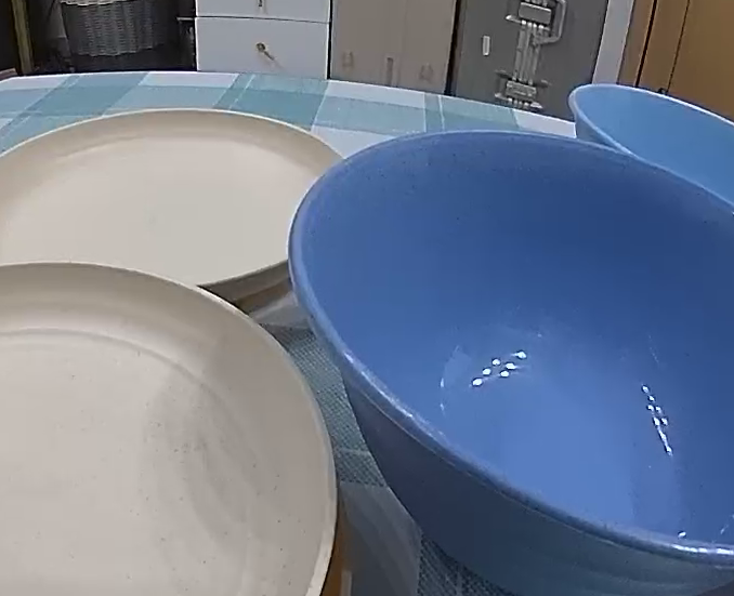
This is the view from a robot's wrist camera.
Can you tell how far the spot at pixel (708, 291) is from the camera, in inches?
9.2 in
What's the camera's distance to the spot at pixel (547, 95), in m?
1.801 m
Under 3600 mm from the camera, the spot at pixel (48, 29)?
yes
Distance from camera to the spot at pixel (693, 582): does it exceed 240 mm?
no
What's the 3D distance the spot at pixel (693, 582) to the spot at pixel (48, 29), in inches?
95.0 in
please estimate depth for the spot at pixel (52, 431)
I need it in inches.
7.4 in
